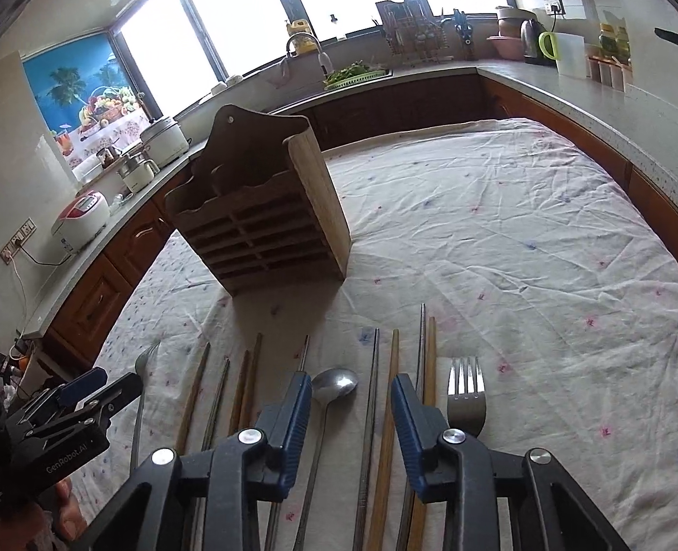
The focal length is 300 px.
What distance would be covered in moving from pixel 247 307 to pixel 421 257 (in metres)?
0.182

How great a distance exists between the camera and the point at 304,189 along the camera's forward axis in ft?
0.731

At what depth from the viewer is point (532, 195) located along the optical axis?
279mm

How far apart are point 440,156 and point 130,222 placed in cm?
119.7

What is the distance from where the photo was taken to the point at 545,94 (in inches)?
16.89

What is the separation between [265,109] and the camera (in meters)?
1.592

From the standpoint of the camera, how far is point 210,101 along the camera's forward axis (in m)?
1.646

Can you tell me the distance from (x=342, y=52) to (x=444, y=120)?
0.779m

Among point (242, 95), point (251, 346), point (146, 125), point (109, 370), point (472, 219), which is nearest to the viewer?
point (251, 346)

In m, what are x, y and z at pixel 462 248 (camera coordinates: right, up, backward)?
(0.114, 0.026, -0.258)

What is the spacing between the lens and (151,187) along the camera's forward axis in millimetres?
1141

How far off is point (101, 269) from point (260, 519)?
1.136 m

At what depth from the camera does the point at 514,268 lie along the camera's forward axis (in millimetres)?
220

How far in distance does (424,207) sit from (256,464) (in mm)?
313

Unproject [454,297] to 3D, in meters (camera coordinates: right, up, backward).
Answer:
(0.092, -0.016, -0.223)

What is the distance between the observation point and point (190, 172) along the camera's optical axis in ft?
4.459

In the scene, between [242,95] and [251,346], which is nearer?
[251,346]

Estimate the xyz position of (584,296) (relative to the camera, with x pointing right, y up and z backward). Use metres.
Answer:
(0.191, -0.011, -0.173)

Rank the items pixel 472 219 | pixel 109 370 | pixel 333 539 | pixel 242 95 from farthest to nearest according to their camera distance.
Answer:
pixel 242 95 → pixel 109 370 → pixel 472 219 → pixel 333 539

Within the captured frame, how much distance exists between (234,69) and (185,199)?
2037 millimetres

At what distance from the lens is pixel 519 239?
0.241 meters

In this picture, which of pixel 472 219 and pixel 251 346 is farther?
pixel 472 219
